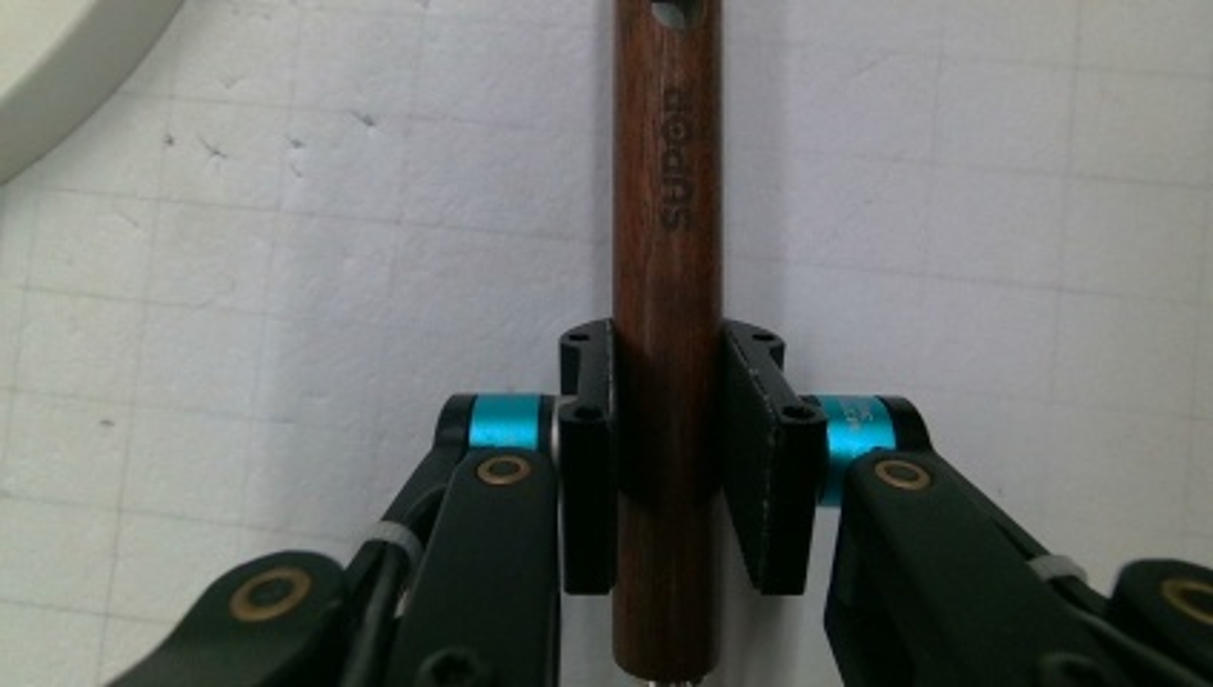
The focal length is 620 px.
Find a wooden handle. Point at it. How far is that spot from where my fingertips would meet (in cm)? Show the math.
Where the fingertips would meet: pixel (660, 384), depth ≈ 11.4 cm
Wooden handle: pixel (668, 55), depth ≈ 8.7 cm
Ahead = object depth − fingertip depth = 8.7 − 11.4 = -2.7 cm
Right of the fingertips ≈ -0.1 cm
Down from the fingertips ≈ -4.8 cm
Distance = √(ahead² + right² + down²) = √((-2.7)² + (-0.1)² + (-4.8)²) = 5.5 cm
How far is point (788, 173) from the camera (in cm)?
11.3
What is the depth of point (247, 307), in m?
0.119
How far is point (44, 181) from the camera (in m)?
0.121
